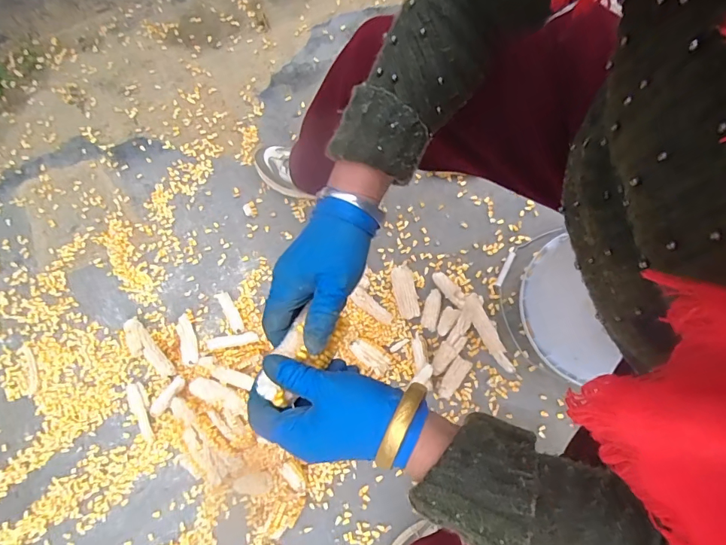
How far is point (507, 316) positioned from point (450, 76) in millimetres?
564

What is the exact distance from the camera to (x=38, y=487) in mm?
814

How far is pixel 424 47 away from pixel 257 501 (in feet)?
2.480

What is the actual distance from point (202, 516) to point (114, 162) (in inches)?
29.59

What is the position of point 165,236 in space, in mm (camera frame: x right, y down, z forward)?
(-405, -74, 924)

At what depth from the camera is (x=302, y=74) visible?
0.997m

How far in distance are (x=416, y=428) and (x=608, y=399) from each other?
0.139 m

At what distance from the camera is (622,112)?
236 millimetres

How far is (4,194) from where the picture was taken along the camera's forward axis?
998mm

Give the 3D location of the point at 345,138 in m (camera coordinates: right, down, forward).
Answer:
(-0.012, -0.101, 0.326)

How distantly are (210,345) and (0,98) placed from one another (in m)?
0.807

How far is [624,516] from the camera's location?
0.244 metres

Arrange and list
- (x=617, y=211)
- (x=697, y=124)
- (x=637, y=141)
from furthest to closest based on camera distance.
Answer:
(x=617, y=211) → (x=637, y=141) → (x=697, y=124)

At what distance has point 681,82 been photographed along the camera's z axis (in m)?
0.185

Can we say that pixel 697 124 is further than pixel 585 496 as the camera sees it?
No

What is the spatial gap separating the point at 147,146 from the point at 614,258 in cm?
98.8

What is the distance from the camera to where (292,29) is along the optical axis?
1.034 meters

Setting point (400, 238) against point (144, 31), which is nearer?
point (400, 238)

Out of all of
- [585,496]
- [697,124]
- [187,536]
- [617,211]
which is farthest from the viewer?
[187,536]

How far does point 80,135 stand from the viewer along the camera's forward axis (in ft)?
3.349

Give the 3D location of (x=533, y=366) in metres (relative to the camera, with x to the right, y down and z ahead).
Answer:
(0.319, 0.176, 0.767)

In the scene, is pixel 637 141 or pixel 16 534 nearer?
pixel 637 141

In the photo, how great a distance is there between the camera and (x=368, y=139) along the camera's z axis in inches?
12.65
